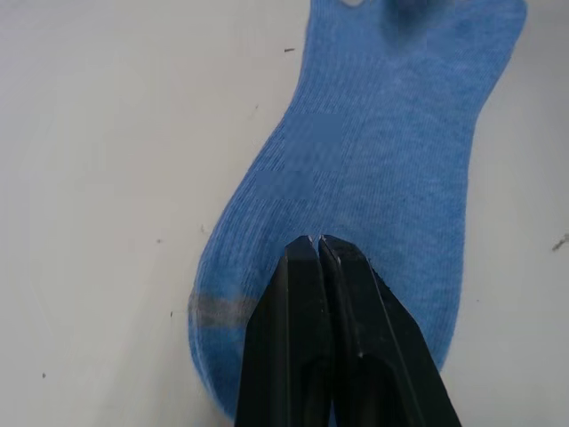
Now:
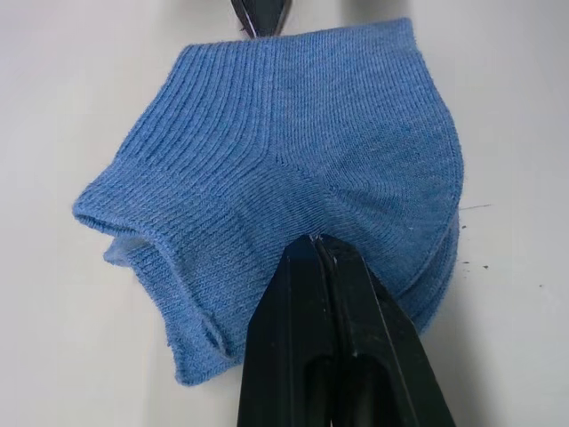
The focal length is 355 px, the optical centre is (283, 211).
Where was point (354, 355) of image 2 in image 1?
on the gripper
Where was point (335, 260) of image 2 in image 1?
on the gripper
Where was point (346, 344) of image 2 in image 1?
on the gripper
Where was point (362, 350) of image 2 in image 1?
on the gripper
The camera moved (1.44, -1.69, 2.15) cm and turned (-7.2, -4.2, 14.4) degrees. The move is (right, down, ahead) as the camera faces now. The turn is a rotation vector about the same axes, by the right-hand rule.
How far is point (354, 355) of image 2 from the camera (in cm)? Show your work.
Same point in image 1: it moves with the camera, so can't triangulate
Depth by eye ≈ 5.7 cm
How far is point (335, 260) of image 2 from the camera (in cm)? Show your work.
Same point in image 1: it moves with the camera, so can't triangulate
Depth by eye ≈ 8.1 cm
